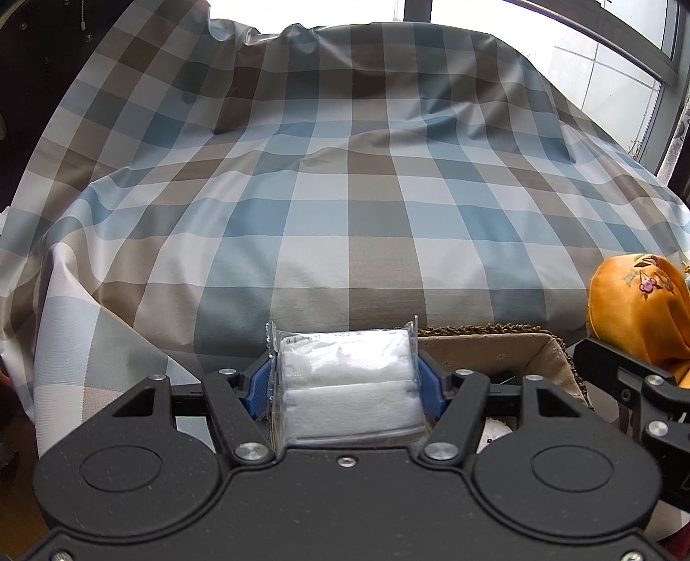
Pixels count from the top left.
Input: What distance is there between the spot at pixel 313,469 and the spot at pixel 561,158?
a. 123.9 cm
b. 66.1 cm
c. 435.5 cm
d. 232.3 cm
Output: b. 66.1 cm
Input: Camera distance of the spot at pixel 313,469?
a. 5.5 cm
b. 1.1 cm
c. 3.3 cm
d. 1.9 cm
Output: a. 5.5 cm
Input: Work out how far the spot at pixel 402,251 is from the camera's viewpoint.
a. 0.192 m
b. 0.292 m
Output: b. 0.292 m
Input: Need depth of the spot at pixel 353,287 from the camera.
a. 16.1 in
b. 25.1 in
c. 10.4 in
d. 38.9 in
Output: c. 10.4 in
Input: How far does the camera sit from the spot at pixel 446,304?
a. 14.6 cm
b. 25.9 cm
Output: b. 25.9 cm
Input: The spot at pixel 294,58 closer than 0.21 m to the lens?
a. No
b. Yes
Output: a. No
